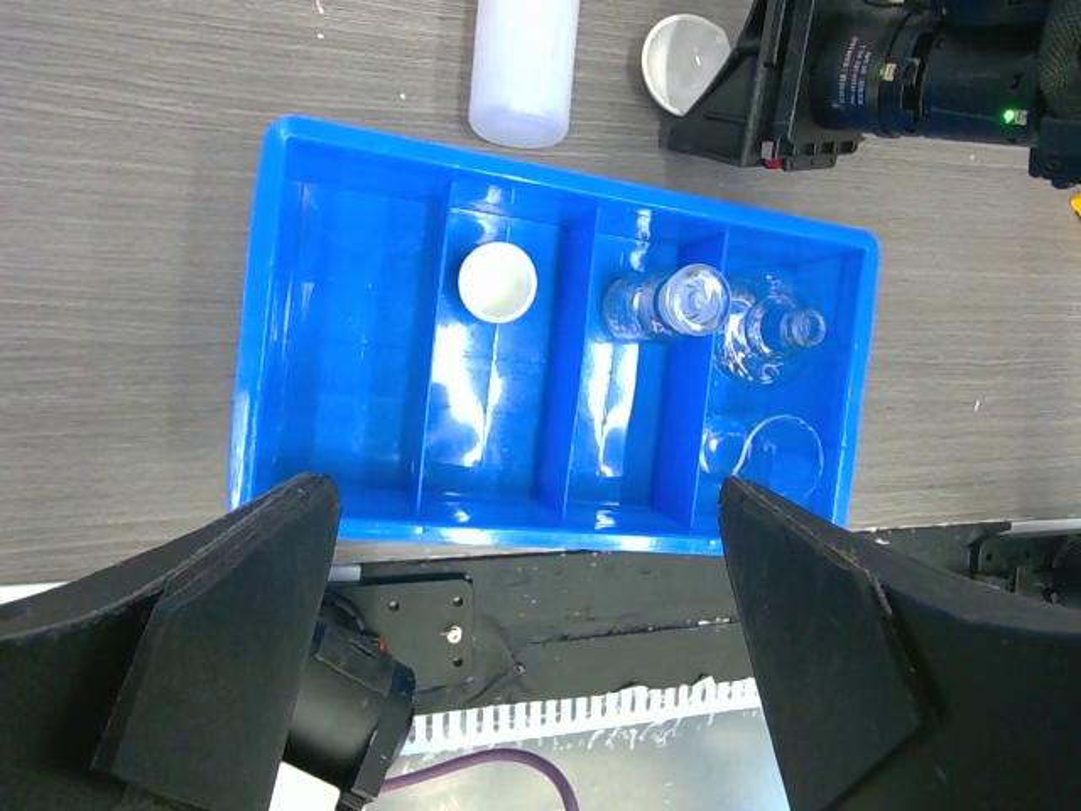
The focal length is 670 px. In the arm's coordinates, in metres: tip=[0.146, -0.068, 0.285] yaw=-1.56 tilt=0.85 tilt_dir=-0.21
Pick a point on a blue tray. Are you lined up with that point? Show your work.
Blue tray: at (531, 431)
Going straight down, the gripper lands at: (428, 419)
Error right in the picture ≈ 0.069 m
Error up in the picture ≈ -0.011 m
Picture right, in the arm's axes = (cos(yaw), sin(yaw)) = (cos(-1.56), sin(-1.56)) = (0.011, -1.000)
Picture up, in the arm's axes = (-sin(yaw), cos(yaw)) = (1.000, 0.011)
Move = error right * picture right + error up * picture up = 0.069 * (0.011, -1.000) + (-0.011) * (1.000, 0.011) = (-0.010, -0.069) m
Target = tip + move = (0.146, -0.068) + (-0.010, -0.069) = (0.136, -0.137) m
Distance to move = sqrt((-0.010)^2 + (-0.069)^2) = 0.070 m
Lined up (within 0.02 m)? 0.070 >= 0.02, so no
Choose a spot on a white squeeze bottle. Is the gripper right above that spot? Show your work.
White squeeze bottle: at (524, 43)
Going straight down, the gripper lands at: (428, 419)
Error right in the picture ≈ 0.051 m
Error up in the picture ≈ 0.209 m
Picture right, in the arm's axes = (cos(yaw), sin(yaw)) = (cos(-1.56), sin(-1.56)) = (0.011, -1.000)
Picture up, in the arm's axes = (-sin(yaw), cos(yaw)) = (1.000, 0.011)
Move = error right * picture right + error up * picture up = 0.051 * (0.011, -1.000) + 0.209 * (1.000, 0.011) = (0.210, -0.049) m
Target = tip + move = (0.146, -0.068) + (0.210, -0.049) = (0.356, -0.117) m
Distance to move = sqrt(0.210^2 + (-0.049)^2) = 0.216 m
Lined up (within 0.02 m)? 0.216 >= 0.02, so no
